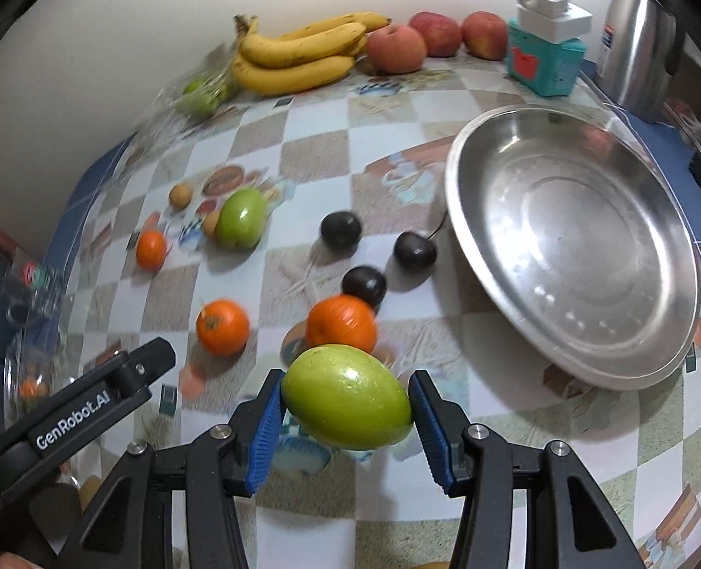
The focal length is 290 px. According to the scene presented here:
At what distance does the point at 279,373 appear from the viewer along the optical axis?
0.108 m

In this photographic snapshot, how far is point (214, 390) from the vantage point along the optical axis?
0.178 meters

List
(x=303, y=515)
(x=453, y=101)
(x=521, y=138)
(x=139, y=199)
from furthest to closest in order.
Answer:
(x=139, y=199)
(x=453, y=101)
(x=521, y=138)
(x=303, y=515)

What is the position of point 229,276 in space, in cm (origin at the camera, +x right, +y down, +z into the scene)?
(-9.4, -0.7, 21.3)

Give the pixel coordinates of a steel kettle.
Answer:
[641, 48]

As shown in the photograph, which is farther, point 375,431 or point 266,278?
point 266,278

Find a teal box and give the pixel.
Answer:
[544, 65]

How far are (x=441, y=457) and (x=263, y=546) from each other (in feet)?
0.529

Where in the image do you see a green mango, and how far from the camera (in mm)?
(347, 396), 93 mm

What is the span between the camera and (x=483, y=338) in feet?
0.516

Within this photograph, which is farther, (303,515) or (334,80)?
(334,80)

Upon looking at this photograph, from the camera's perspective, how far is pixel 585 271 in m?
0.156

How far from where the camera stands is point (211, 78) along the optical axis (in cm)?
31.9

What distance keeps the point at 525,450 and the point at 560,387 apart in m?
0.103

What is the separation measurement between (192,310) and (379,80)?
0.316 m

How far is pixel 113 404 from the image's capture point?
67 mm

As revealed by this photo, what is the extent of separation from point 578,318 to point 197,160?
15.64 inches

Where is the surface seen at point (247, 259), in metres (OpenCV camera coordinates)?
(-0.080, -0.020, 0.215)

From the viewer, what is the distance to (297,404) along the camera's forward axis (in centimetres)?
9.6

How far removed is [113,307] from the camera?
237 mm

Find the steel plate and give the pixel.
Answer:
[575, 351]
